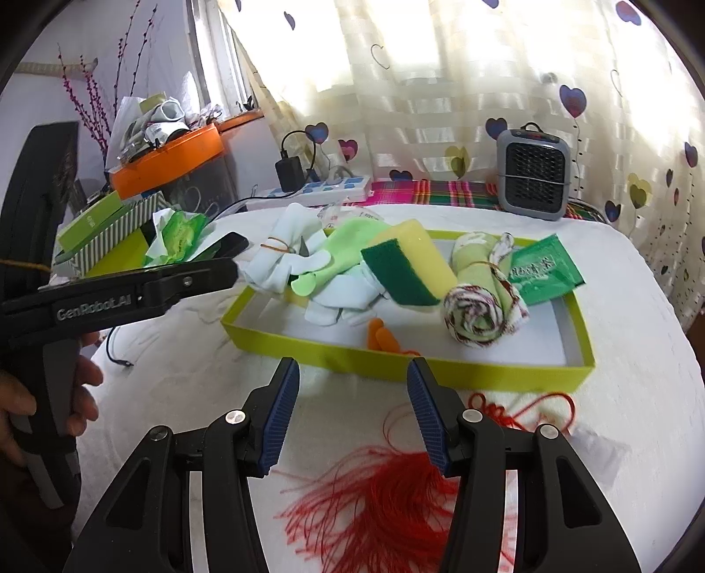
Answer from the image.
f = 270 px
(1) Compared to the green packet at (544, 271), how much farther from the lens is the small grey heater at (533, 176) in inches?
Solution: ~4.2 inches
(2) Please tell me the depth of the yellow-green tray at (507, 377) as seen from the camera. I need it in inches.
Solution: ~5.5 inches
(3) does the light green cloth at (353, 247) exceed 5 inches in distance from the camera
Solution: Yes
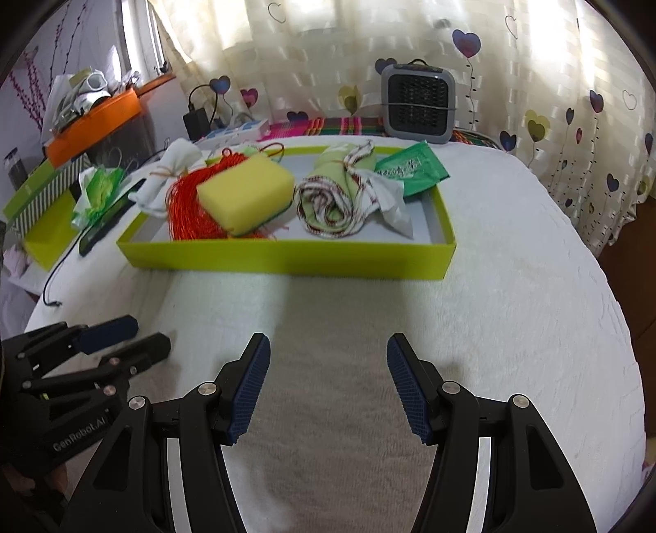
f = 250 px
(4) Compared to the red tassel knot at (187, 205), how much farther from the lens is the power strip at (238, 131) in inches?
Solution: ~9.2 inches
(5) Please tell me the depth of the green packet at (412, 170) as seen from the camera. I need it in inches.
Solution: ~7.9 inches
(6) does the small grey heater at (418, 107) exceed 20 inches in distance from the camera
Solution: No
